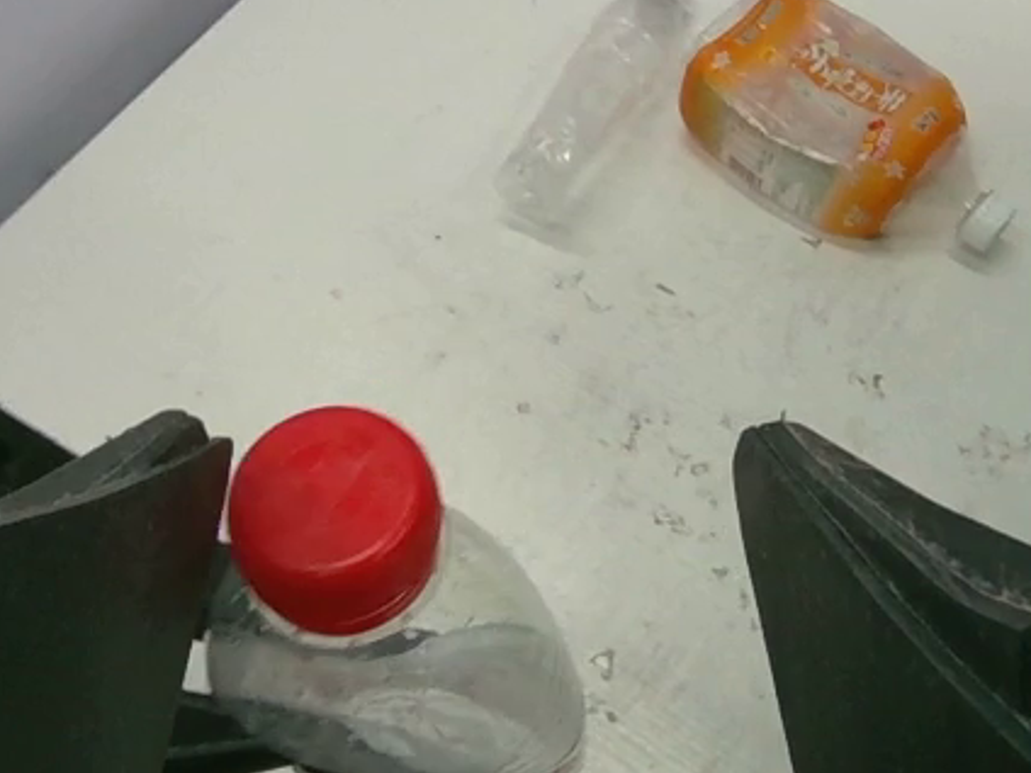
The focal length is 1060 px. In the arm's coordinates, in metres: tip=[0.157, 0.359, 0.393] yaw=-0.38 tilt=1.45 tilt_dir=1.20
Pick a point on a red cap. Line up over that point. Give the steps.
Red cap: at (331, 514)
Spot straight below the gripper: (519, 586)
Offset right in the picture ≈ -0.021 m
Offset up in the picture ≈ -0.009 m (as if seen from straight overhead; perspective puts the point's pixel above the landing spot)
Picture right, in the arm's axes = (cos(yaw), sin(yaw)) = (cos(-0.38), sin(-0.38)) = (0.929, -0.371)
Picture up, in the arm's axes = (-sin(yaw), cos(yaw)) = (0.371, 0.929)
Move = offset right × picture right + offset up × picture up = -0.021 × (0.929, -0.371) + (-0.009) × (0.371, 0.929) = (-0.023, -0.001) m
New position = tip + move = (0.157, 0.359) + (-0.023, -0.001) = (0.134, 0.358) m
Distance to move = √((-0.023)² + (-0.001)²) = 0.023 m
Lined up already (within 0.02 m)? 0.023 ≥ 0.02, so no
